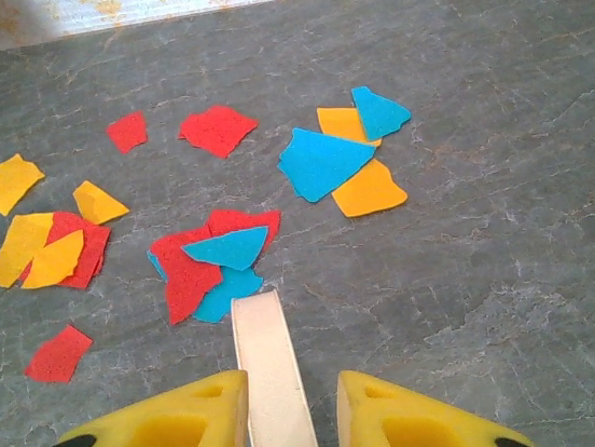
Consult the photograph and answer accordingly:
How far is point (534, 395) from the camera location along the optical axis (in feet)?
0.824

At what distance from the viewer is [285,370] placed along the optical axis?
6.30 inches

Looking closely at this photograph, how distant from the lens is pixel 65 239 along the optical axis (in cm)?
36.5

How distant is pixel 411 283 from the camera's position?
0.300 meters

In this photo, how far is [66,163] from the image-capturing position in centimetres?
41.8

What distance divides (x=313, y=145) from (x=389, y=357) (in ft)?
0.638

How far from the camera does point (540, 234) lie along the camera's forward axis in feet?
0.997

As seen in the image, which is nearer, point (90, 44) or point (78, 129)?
point (78, 129)

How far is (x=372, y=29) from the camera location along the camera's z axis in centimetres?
45.4

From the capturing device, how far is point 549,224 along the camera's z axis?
307mm

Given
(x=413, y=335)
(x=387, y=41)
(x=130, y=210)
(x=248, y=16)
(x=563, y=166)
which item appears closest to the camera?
(x=413, y=335)

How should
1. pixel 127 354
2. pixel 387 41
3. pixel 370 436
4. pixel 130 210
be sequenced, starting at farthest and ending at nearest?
pixel 387 41 → pixel 130 210 → pixel 127 354 → pixel 370 436

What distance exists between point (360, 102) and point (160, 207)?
0.208 meters

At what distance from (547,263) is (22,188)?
0.462 meters

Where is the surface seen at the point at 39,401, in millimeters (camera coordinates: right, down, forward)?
(-185, 127, 295)

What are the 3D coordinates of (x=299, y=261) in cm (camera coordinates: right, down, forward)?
(0.1, 2.9, 32.2)

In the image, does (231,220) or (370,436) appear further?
(231,220)

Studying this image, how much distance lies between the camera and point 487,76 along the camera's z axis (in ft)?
1.290

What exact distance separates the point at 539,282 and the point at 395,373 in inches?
4.64

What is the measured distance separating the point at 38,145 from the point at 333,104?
31.1 cm

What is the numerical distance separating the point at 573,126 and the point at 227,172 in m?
0.295

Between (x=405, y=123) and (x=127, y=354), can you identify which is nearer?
(x=127, y=354)

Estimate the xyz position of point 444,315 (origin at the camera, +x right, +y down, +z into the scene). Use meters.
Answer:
(0.100, 0.063, 0.284)
